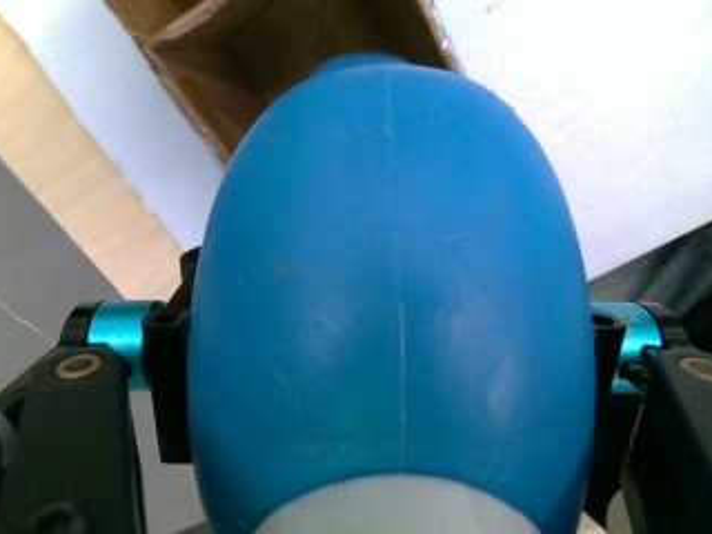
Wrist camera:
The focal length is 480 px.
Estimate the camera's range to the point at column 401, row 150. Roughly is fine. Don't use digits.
Seven centimetres.
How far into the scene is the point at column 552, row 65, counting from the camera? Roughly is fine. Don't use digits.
Thirty-three centimetres.
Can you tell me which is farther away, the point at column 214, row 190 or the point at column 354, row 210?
The point at column 214, row 190.
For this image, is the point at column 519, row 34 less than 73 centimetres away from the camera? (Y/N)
Y.
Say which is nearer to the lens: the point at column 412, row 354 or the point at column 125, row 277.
The point at column 412, row 354.
